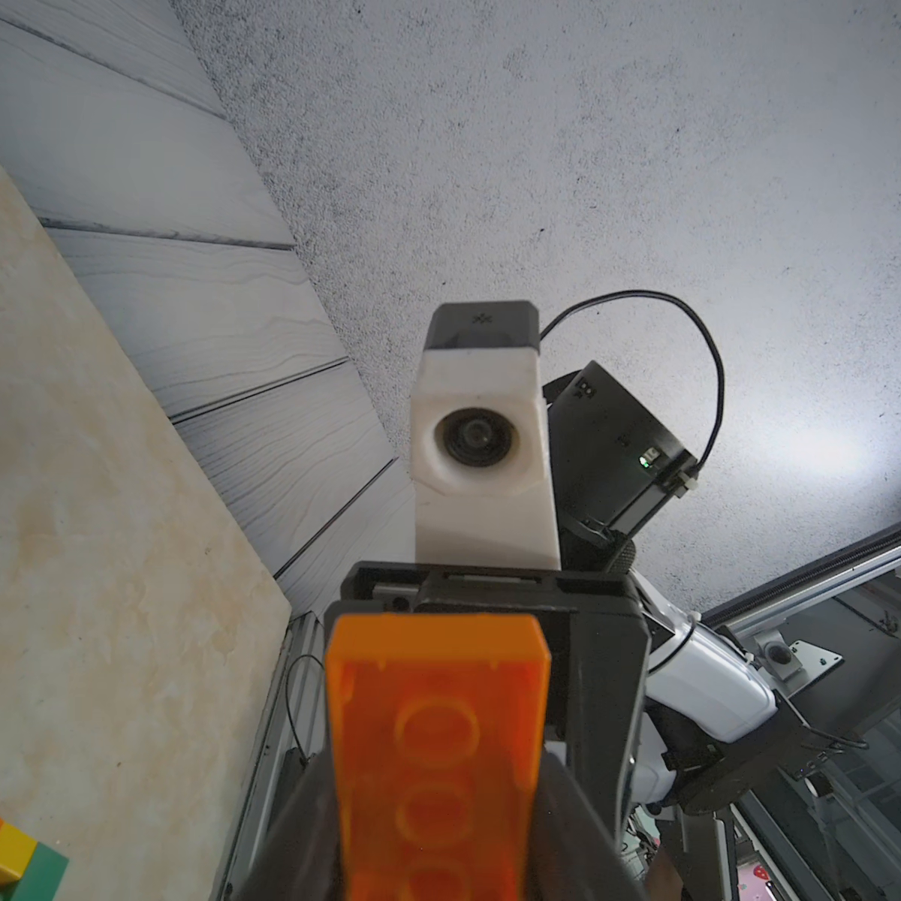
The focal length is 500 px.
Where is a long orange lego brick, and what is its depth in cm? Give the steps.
Pixel: (437, 702)
Endpoints: (334, 757), (540, 757)
Size in the image = 540 − 334 = 206 px
True size ≈ 2.9 cm
Distance = focal length × true size / size in the image = 500 × 2.9 / 206 = 7.0 cm
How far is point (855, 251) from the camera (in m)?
0.92
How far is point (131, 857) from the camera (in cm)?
30.5
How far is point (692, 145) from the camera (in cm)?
81.4
